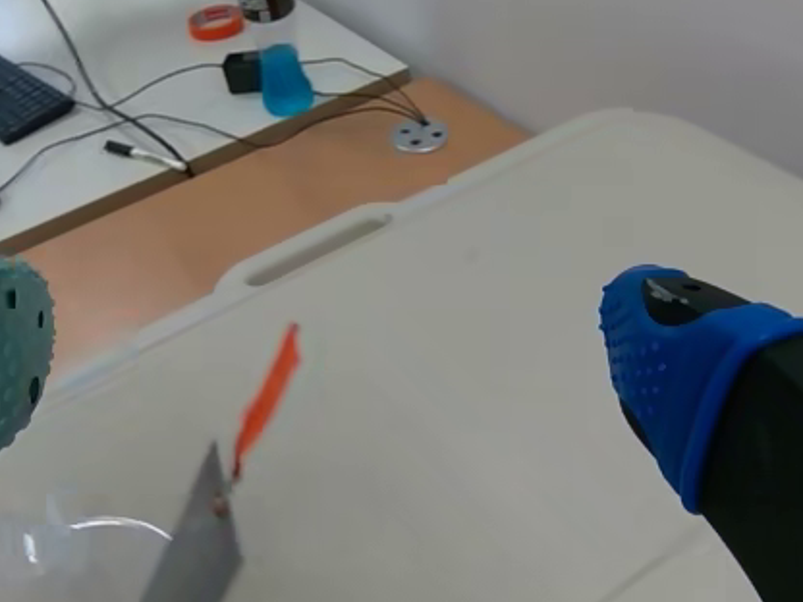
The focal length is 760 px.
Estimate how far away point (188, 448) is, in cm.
37.5
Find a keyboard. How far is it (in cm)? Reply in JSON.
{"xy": [10, 103], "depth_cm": 108.4}
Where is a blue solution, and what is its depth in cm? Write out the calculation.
Pixel: (284, 83)
Edges: (268, 49), (296, 113)
Size in the image = sqrt((296 - 268)**2 + (113 - 49)**2) = 70 px
True size ~ 8.8 cm
Depth = focal length * true size / size in the image = 760 * 8.8 / 70 = 95.5 cm
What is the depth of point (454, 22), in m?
0.952
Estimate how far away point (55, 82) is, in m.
1.146
